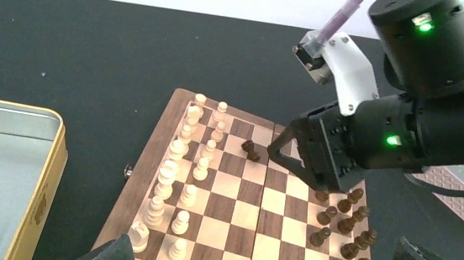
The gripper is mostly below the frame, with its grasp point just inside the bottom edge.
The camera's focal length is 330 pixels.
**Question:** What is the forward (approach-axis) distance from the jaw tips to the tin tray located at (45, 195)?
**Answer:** 17.5 centimetres

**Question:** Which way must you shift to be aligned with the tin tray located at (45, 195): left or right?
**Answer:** left

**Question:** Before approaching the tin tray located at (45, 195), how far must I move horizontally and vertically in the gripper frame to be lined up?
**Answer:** 20.2 centimetres left, then 9.9 centimetres down

